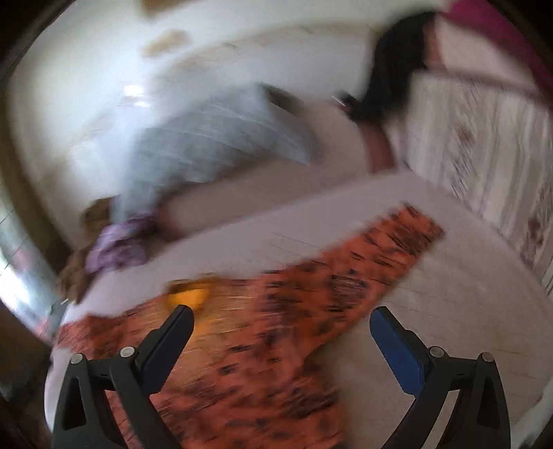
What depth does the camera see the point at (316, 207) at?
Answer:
590mm.
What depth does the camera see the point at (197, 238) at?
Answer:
677mm.
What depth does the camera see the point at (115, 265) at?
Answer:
602mm.
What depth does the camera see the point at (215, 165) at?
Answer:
553mm.
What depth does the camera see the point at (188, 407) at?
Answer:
191mm.
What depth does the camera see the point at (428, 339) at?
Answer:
221mm.
